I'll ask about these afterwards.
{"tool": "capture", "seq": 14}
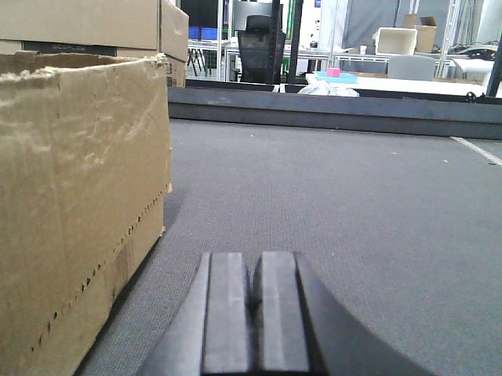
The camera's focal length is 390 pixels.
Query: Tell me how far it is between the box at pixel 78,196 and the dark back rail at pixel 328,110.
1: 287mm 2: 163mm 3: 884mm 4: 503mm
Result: 3: 884mm
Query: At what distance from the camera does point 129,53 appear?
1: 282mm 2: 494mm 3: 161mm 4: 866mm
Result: 4: 866mm
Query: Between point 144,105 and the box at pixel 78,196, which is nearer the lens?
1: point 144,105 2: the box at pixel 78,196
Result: 2: the box at pixel 78,196
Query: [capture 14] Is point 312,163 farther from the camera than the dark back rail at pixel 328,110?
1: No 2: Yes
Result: 1: No
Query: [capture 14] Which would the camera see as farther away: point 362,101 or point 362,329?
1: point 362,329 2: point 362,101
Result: 2: point 362,101
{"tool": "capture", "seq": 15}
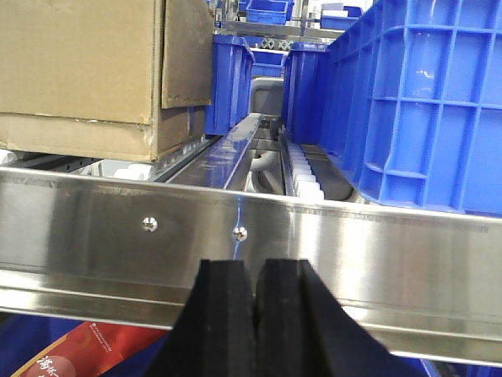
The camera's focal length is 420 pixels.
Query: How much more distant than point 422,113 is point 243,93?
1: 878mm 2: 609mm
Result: 2: 609mm
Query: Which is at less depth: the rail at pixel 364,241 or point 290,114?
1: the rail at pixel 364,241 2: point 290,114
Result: 1: the rail at pixel 364,241
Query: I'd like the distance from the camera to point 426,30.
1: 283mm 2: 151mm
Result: 1: 283mm
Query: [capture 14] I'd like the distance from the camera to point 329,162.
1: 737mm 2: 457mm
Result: 1: 737mm
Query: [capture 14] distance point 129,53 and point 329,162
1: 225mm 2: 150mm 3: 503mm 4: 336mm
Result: 3: 503mm
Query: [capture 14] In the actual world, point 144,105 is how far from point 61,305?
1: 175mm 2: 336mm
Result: 1: 175mm
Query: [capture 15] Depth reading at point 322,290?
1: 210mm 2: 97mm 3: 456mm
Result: 2: 97mm
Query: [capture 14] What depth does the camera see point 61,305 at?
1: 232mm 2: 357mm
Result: 1: 232mm
